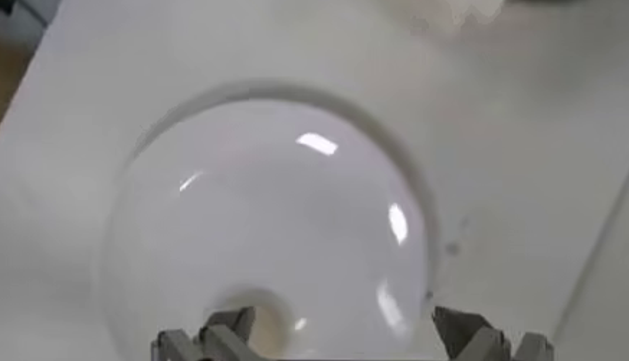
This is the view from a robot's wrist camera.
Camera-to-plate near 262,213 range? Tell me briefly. About 18.2 inches.
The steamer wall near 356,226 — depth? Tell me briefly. This photo doesn't show any steamer wall.
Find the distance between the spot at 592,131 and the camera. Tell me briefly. The spot at 592,131 sits about 20.0 inches away.
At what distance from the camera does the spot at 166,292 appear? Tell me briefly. About 17.9 inches.
